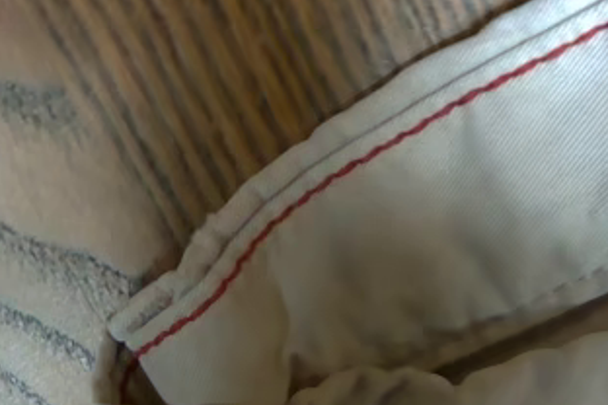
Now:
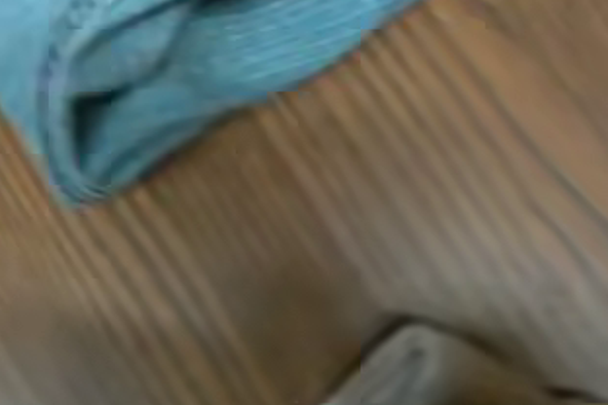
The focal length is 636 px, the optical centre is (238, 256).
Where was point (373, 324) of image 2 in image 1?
out of view
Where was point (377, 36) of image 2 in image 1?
out of view
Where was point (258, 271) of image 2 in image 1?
out of view
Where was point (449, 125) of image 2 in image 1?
out of view
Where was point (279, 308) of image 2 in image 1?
out of view
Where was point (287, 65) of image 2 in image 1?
out of view
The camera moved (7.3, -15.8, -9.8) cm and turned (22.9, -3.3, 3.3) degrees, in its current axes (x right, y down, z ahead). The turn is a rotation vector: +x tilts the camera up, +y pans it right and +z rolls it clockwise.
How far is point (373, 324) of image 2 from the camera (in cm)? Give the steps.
Same point in image 1: out of view, so can't triangulate
Estimated depth ~ 19.2 cm
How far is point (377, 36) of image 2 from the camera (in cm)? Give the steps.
Same point in image 1: out of view, so can't triangulate
Estimated depth ~ 20.0 cm
